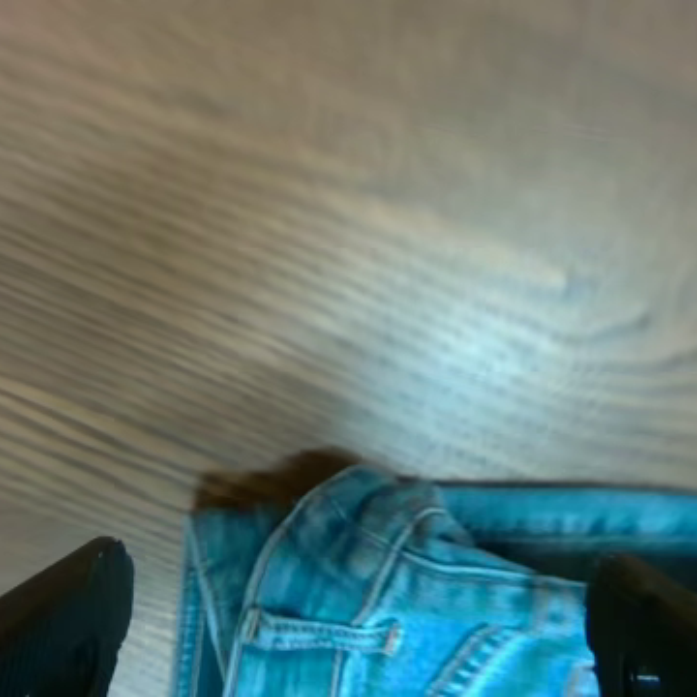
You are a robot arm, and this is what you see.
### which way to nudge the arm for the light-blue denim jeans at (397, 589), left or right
Right.

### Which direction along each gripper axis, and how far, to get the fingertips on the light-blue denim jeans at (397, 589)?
11 mm to the right / 79 mm down / 71 mm forward.

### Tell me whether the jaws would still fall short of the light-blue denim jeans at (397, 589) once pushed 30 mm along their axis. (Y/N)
Y.

